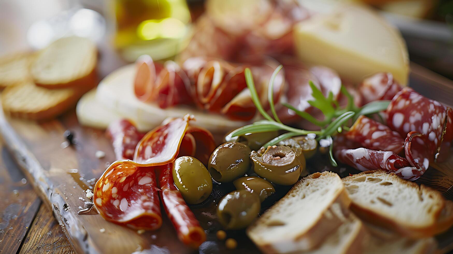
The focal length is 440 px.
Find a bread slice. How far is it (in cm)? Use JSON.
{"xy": [66, 64], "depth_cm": 33.8}
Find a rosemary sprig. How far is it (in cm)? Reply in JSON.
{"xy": [319, 101], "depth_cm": 25.3}
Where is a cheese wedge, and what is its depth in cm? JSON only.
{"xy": [138, 110], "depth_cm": 28.1}
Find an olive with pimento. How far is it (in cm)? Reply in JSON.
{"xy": [277, 165], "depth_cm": 21.9}
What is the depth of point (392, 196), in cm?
20.8
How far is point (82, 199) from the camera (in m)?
0.228
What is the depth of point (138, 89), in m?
0.295
